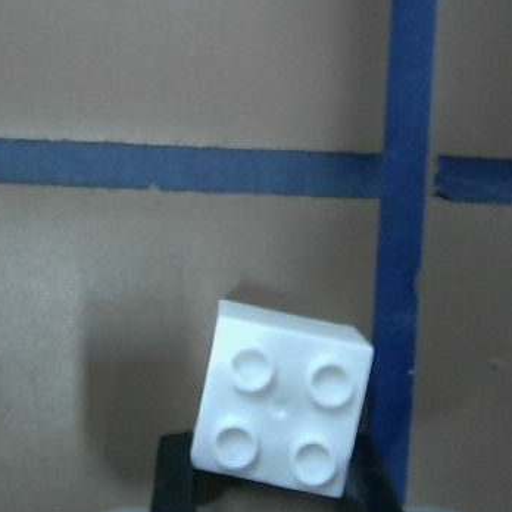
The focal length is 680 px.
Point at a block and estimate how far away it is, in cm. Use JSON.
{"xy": [286, 375], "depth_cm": 14.5}
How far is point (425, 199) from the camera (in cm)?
16.2
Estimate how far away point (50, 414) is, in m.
0.17
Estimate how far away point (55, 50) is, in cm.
16.3
